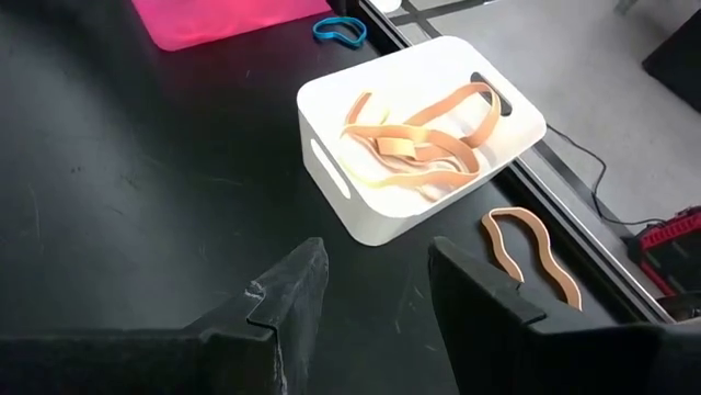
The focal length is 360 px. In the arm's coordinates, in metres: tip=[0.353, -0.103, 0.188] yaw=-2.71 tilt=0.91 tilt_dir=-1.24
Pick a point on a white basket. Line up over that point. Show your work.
White basket: pixel (422, 136)
Where the gripper would land: (330, 348)
Offset right in the picture ≈ 0.083 m
Offset up in the picture ≈ 0.192 m
Picture right, in the arm's axes = (cos(yaw), sin(yaw)) = (cos(-2.71), sin(-2.71)) = (-0.908, -0.418)
Picture up, in the arm's axes = (-sin(yaw), cos(yaw)) = (0.418, -0.908)
Move = offset right × picture right + offset up × picture up = 0.083 × (-0.908, -0.418) + 0.192 × (0.418, -0.908) = (0.005, -0.209) m
New position = tip + move = (0.353, -0.103) + (0.005, -0.209) = (0.358, -0.312) m
Length of the move = √(0.005² + (-0.209)²) = 0.209 m
Already lined up (within 0.02 m)? 0.209 ≥ 0.02, so no
